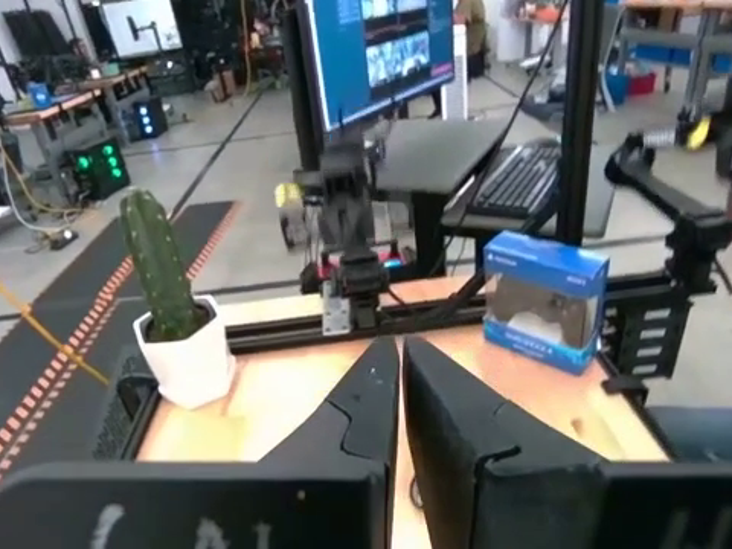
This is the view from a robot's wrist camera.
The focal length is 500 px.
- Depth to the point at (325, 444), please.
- 0.061 meters.
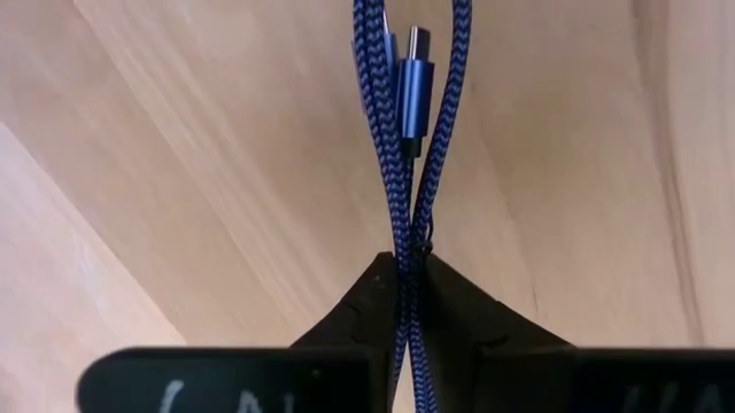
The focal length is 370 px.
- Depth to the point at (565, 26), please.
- 0.099 meters.
